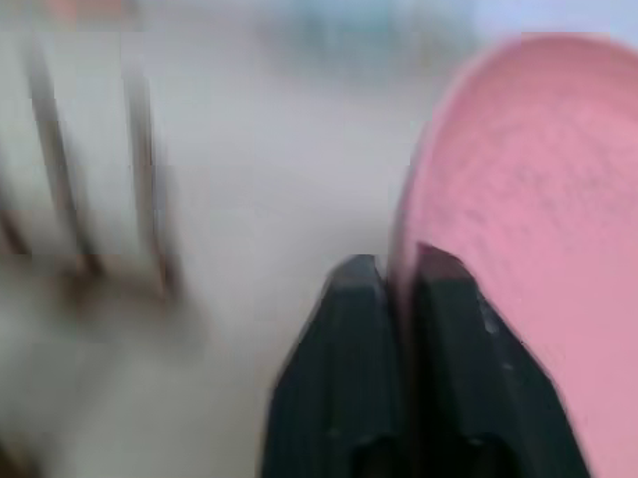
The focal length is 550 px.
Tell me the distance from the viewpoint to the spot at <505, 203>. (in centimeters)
13.8 centimetres.
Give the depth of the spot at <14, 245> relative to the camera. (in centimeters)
22.7 centimetres.
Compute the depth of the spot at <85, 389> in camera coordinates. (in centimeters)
18.8 centimetres.
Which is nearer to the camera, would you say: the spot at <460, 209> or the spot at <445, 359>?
The spot at <445, 359>.
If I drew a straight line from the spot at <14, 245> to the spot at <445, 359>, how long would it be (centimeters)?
21.3 centimetres.
